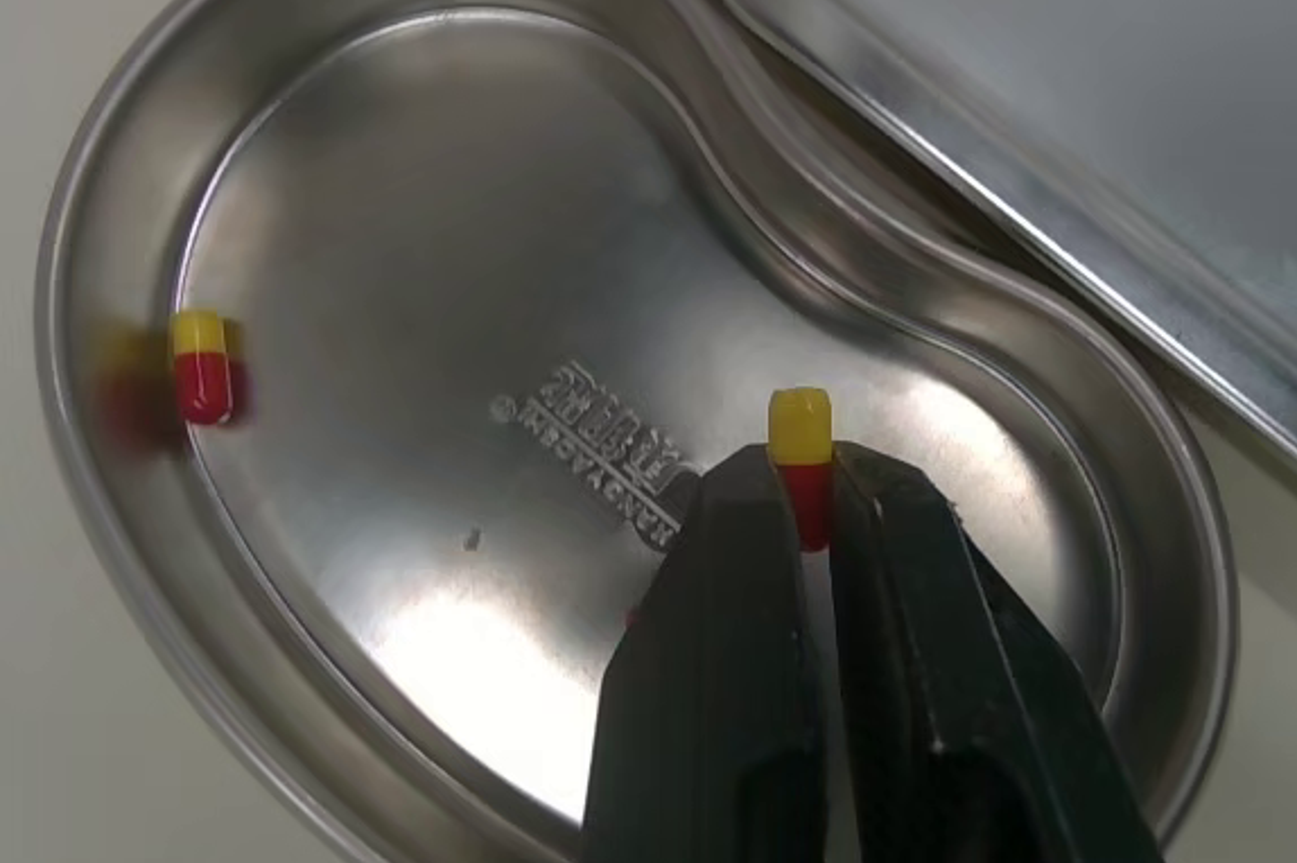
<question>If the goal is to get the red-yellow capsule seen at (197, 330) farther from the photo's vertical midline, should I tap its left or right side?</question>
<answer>right</answer>
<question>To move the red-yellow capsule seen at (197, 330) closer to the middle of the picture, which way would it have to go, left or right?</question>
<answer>right</answer>
